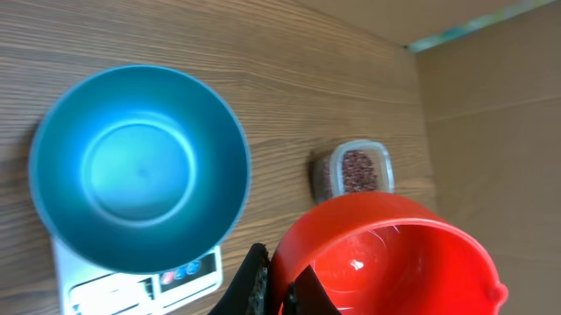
**If a grasp were aimed at the exact centre of this view, on which side of the bowl at (141, 160) would the gripper close, right or left?
(a) left
(b) right**
(b) right

**If this photo were rotated a quarter turn clockwise, which part would the scale at (100, 291) end up in, top or bottom?
(a) bottom
(b) top**
(b) top

